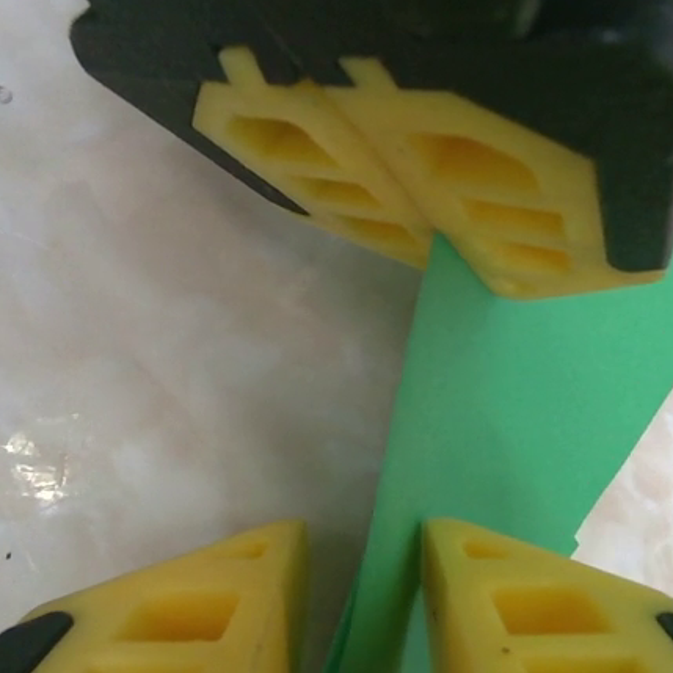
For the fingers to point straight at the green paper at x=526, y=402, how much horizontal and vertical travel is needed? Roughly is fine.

29 mm right; 8 mm up.

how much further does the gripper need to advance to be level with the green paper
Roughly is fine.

27 mm.

